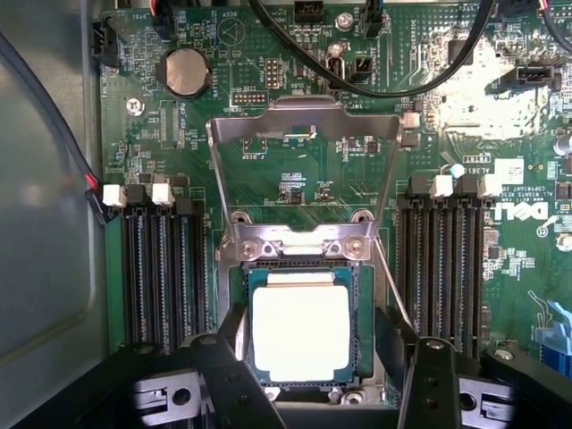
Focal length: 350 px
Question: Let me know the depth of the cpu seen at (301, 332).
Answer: Around 157 mm

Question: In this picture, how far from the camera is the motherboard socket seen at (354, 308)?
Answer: Around 159 mm

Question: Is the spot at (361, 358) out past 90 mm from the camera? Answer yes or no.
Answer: Yes

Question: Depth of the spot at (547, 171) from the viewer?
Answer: Around 160 mm

